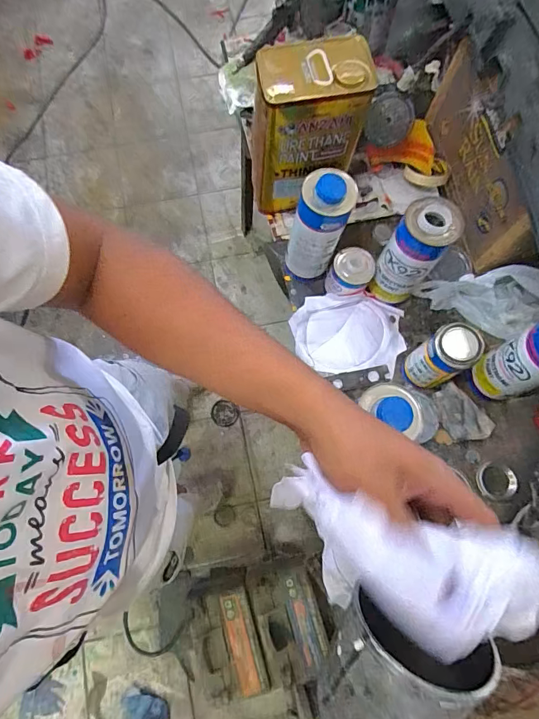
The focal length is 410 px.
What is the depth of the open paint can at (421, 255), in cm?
66.9
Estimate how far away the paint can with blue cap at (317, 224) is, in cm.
69.2
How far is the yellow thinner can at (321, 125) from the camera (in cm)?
70.7
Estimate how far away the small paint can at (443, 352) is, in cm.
66.5
